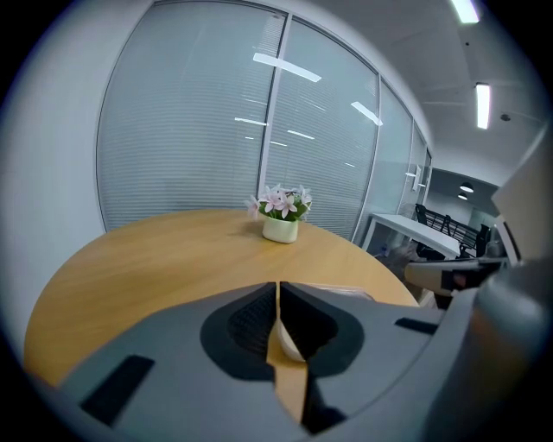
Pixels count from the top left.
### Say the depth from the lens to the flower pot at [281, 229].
~16.5 in.

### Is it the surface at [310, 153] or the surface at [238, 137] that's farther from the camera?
The surface at [310, 153].

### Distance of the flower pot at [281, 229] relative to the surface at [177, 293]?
~12.7 in.

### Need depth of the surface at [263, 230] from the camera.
~17.8 in.

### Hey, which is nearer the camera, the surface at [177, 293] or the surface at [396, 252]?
The surface at [177, 293].

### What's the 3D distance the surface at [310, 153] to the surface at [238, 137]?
~18.6 in.

